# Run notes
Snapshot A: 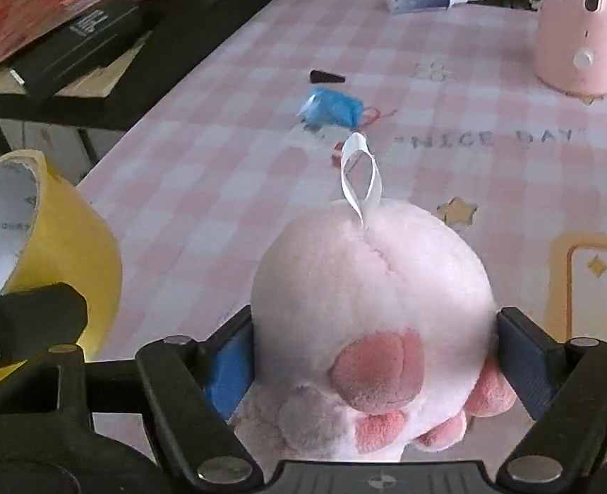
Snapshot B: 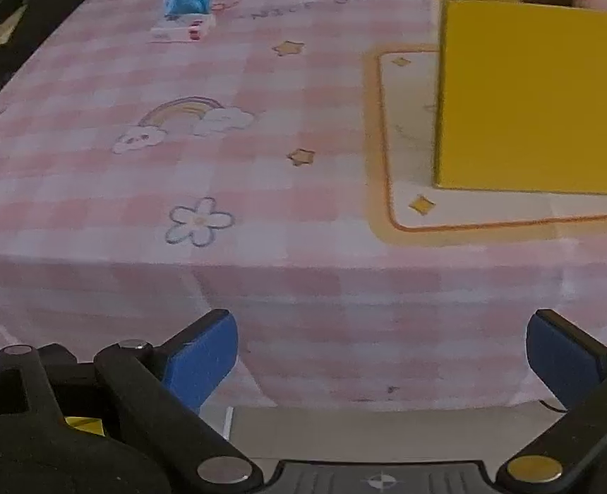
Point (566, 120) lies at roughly 0.24 m from the camera.
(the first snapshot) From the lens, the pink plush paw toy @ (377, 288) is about 0.10 m away.
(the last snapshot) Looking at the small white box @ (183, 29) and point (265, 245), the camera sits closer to point (265, 245).
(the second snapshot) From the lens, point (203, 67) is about 0.42 m away.
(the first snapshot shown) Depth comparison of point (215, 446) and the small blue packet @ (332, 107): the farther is the small blue packet @ (332, 107).
